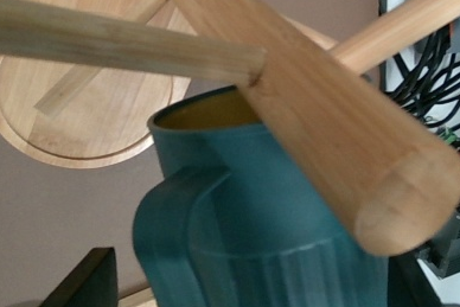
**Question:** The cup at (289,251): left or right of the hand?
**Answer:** It's right for the cup at (289,251).

